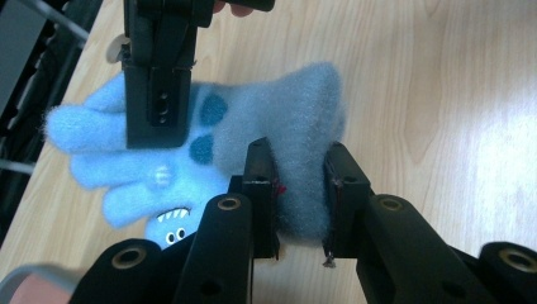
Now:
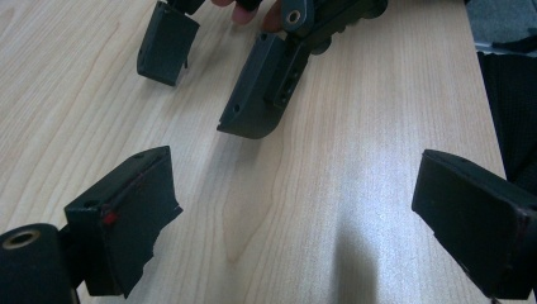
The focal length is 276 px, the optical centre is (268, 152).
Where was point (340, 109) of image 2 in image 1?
[489, 48]
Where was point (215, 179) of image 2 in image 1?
[394, 114]
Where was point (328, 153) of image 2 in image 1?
[481, 85]
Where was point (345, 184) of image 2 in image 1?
[497, 106]
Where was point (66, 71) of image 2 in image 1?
[270, 57]
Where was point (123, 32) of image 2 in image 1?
[297, 19]
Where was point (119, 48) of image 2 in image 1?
[299, 33]
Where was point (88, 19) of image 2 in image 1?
[268, 15]
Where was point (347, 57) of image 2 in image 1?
out of view
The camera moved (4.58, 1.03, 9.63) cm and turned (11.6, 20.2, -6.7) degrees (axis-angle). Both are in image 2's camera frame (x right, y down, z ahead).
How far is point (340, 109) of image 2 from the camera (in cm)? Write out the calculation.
Match in image 1: (489, 48)
Lens distortion: small
Corrected for the turn = (489, 48) rotated by (-11.6, -20.2, 6.7) degrees = (360, 136)
Parallax in y = 136 - 109 = 27 px
Pixels from centre = 136 - 152 = -16 px
Depth = (focal length * move down - pixels from centre * move ahead) / parallax = (276 * 1.03 - (-16) * 9.63) / 27 = (284.28 - (-154.08)) / 27 = 438.36 / 27 = 16.2 cm
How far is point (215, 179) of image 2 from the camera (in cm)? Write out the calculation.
Match in image 1: (394, 114)
Lens distortion: small
Corrected for the turn = (394, 114) rotated by (-11.6, -20.2, 6.7) degrees = (289, 180)
Parallax in x = 289 - 215 = 74 px
Pixels from centre = 289 - 268 = 21 px
Depth = (focal length * move right - pixels from centre * move ahead) / parallax = (276 * 4.58 - 21 * 9.63) / 74 = (1264.08 - 202.23) / 74 = 1061.85 / 74 = 14.3 cm
